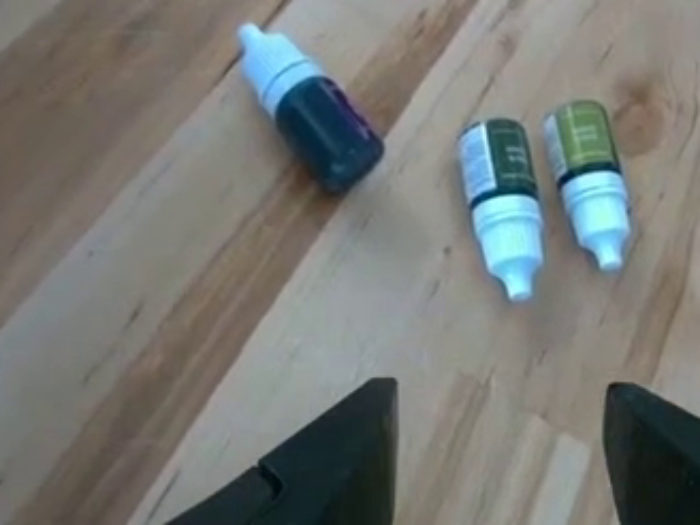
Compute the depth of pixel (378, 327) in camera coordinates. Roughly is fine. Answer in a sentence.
In camera coordinates, pixel (378, 327) has a depth of 17 centimetres.
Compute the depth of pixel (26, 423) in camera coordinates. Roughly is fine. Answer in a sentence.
In camera coordinates, pixel (26, 423) has a depth of 15 centimetres.
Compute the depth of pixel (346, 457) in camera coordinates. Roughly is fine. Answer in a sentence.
In camera coordinates, pixel (346, 457) has a depth of 8 centimetres.
